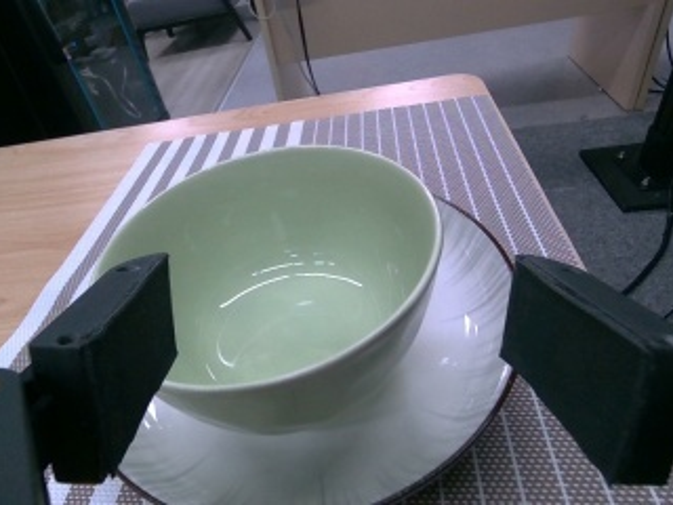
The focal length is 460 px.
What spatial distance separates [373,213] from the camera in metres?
0.19

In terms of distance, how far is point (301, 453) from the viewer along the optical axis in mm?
168

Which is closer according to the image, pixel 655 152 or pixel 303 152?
pixel 303 152

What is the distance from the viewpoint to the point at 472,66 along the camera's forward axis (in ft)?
6.79

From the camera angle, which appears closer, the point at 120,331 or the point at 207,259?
the point at 120,331

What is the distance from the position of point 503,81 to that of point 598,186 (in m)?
0.79

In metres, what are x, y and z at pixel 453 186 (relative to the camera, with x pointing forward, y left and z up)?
(0.291, -0.072, 0.041)

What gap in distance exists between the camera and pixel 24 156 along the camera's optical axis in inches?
17.43

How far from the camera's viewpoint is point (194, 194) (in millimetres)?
192

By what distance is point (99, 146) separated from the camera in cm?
43.1

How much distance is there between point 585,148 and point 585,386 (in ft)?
5.25

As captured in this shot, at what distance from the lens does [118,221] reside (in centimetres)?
31.9

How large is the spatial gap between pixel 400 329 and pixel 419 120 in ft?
0.87

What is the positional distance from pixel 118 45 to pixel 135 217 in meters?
1.90

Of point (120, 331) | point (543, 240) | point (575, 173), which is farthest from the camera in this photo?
point (575, 173)

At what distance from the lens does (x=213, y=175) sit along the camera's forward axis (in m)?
0.19

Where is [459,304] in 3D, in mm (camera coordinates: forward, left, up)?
(202, -53, -22)

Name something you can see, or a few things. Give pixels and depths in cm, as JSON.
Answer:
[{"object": "bowl", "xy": [278, 278], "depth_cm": 21.3}]
